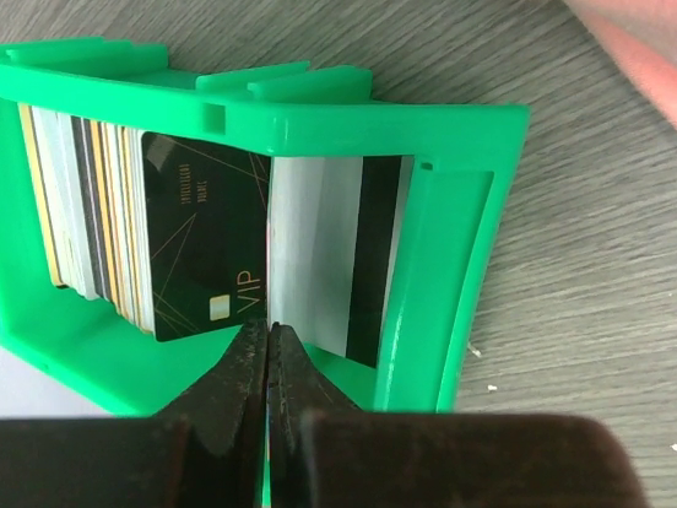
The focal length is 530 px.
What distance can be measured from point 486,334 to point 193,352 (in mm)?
110

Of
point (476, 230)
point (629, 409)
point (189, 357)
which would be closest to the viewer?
point (476, 230)

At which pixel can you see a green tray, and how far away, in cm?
[448, 263], 13.3 cm

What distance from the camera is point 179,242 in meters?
0.18

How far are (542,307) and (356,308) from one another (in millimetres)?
60

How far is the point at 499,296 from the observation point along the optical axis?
18.5 centimetres

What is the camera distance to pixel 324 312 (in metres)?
0.18

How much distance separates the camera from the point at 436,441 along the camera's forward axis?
0.03 metres

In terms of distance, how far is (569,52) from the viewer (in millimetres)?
151

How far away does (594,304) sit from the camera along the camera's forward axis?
172mm

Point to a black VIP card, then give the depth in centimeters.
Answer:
(202, 232), 18.2 centimeters

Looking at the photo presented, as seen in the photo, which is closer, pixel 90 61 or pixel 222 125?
pixel 222 125

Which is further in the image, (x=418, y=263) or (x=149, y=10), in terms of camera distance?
(x=149, y=10)

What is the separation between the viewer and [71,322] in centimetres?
21.3

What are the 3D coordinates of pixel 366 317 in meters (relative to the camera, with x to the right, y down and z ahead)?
(0.009, 0.022, 0.188)

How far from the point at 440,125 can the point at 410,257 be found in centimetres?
3.2

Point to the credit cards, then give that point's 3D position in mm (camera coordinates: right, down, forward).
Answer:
(98,214), at (-84, -14, 177)

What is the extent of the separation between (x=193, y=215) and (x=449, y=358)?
3.72 inches

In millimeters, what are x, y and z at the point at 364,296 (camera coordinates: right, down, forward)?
(9, 15, 186)

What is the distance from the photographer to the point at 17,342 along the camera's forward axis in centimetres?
20.1
